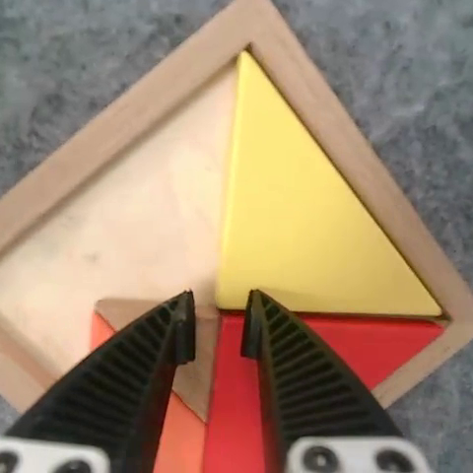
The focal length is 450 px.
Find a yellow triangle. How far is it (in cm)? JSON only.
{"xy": [303, 240], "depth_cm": 12.9}
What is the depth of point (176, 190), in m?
0.128
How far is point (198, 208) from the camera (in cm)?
12.9
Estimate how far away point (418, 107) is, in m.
0.135
